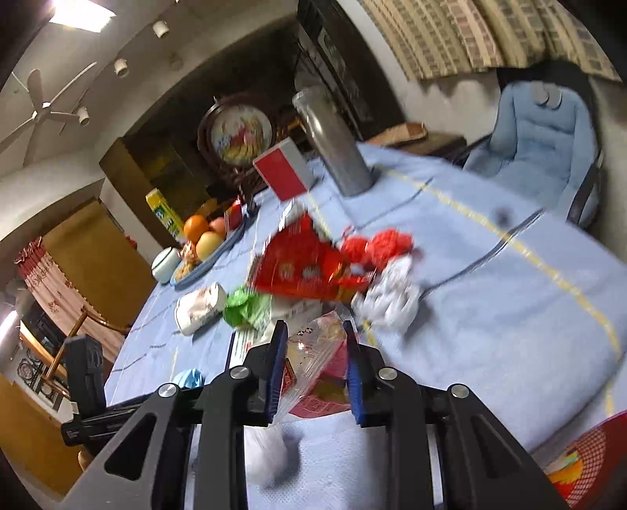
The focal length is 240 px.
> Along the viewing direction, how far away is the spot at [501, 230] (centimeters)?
Roughly 17.8 cm from the viewpoint.
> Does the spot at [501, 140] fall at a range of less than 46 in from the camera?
Yes.
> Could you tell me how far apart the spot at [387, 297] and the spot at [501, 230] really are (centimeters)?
Estimated: 13.5 cm.
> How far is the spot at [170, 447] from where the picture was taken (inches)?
That's 1.8 in.
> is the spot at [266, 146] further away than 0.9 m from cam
No.
